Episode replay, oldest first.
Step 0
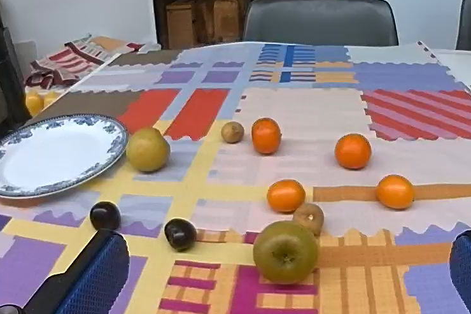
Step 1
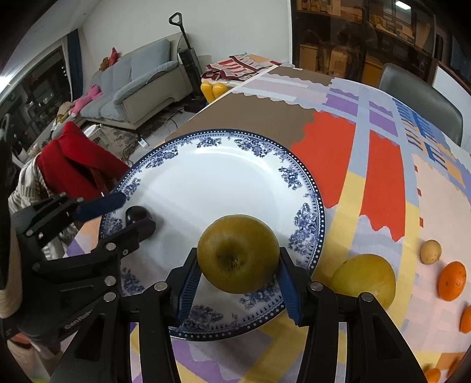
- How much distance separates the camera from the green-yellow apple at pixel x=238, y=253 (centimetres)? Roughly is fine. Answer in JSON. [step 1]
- {"result_cm": 9}
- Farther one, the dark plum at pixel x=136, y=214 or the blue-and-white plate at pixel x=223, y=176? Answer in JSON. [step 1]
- {"result": "blue-and-white plate"}
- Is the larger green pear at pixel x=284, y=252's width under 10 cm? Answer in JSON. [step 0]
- {"result": true}
